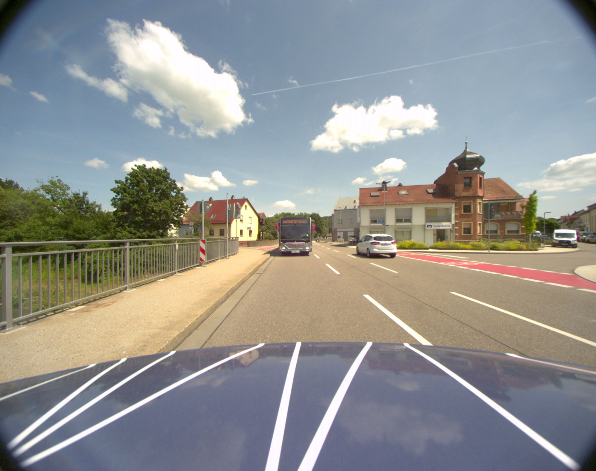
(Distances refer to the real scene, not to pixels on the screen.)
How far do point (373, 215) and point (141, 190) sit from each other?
30364mm

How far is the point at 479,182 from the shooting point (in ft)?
89.2

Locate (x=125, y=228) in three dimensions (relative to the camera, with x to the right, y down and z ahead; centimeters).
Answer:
(-2086, -116, 2518)

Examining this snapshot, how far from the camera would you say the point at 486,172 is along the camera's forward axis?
27914 mm

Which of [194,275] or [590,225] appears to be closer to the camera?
[194,275]

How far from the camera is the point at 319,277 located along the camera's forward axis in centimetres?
821

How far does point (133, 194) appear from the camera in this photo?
80.9ft

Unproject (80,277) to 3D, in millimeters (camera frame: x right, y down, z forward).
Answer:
(-4373, 784, 4187)

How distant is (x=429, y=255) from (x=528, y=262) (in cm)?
512

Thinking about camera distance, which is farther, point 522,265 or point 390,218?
point 390,218

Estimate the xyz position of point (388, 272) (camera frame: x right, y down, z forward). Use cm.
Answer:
(384, 150, 902)

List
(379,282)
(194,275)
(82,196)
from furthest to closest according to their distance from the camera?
(82,196)
(194,275)
(379,282)

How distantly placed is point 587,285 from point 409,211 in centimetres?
2489

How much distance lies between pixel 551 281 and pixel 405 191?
27.2 m

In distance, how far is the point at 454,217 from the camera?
27.9m

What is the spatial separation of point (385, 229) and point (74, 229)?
44697 mm

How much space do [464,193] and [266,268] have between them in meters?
29.6

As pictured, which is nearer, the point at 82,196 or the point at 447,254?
the point at 447,254

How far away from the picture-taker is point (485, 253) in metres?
17.2

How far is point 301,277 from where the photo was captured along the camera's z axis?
325 inches

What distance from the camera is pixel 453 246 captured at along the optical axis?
67.0 ft

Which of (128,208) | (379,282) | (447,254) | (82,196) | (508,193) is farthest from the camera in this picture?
(82,196)

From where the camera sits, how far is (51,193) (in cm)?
3202
